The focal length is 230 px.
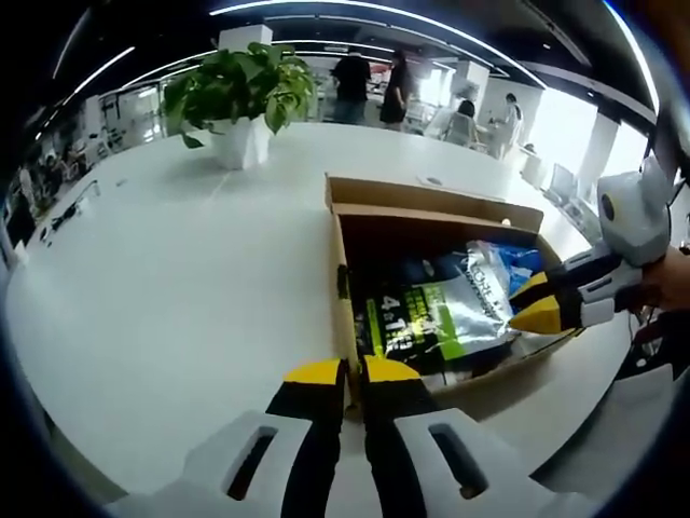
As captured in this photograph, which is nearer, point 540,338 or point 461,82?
point 540,338

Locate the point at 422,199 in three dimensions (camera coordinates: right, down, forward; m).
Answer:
(0.116, -0.098, 0.364)

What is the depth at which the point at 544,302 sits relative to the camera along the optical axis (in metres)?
0.132

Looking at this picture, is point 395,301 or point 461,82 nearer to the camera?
point 395,301

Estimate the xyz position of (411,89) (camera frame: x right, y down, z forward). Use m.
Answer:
(0.686, -1.992, 2.099)

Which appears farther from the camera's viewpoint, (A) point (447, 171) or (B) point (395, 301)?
(A) point (447, 171)

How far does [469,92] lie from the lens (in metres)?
2.684

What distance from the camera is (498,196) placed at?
0.565 m

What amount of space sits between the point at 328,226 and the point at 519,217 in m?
0.310

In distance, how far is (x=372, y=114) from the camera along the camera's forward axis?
100.82 inches

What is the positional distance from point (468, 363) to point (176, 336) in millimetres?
286

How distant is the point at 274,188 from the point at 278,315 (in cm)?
27.5

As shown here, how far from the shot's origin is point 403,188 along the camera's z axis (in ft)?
1.159

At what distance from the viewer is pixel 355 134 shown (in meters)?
0.786

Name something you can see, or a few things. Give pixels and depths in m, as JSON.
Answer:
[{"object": "brown cardboard shoe box", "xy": [431, 200], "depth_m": 0.367}, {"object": "white table", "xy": [162, 270], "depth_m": 0.227}, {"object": "potted green plant", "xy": [243, 97], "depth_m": 0.319}]

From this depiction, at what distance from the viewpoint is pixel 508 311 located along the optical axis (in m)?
0.173

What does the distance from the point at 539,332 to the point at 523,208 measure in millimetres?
240

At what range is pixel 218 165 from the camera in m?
0.467
